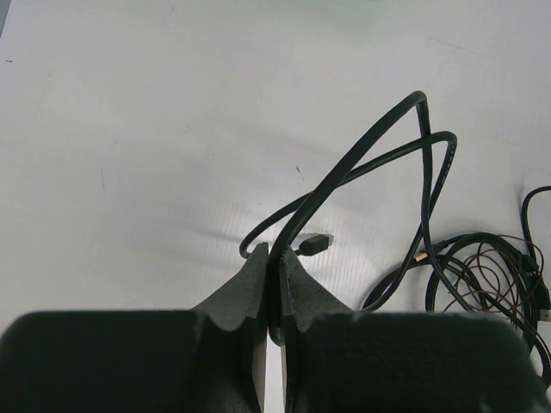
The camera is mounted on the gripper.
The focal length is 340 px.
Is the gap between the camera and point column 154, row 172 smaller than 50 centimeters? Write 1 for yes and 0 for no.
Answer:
1
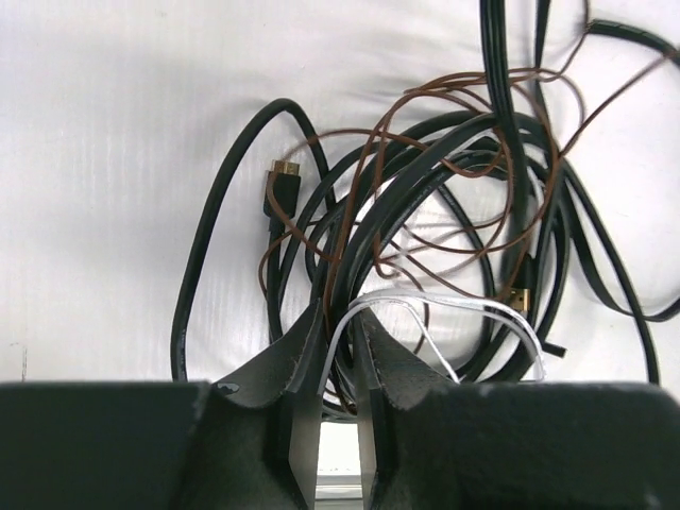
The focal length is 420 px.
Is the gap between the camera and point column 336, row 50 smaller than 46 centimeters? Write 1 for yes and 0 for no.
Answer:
1
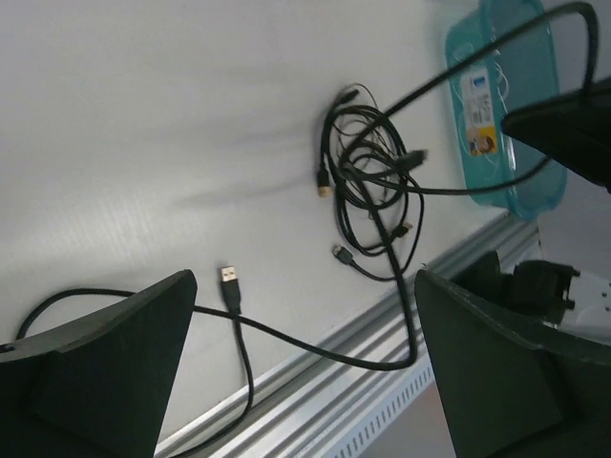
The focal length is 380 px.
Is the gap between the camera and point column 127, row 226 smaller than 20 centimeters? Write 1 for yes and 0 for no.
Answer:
0
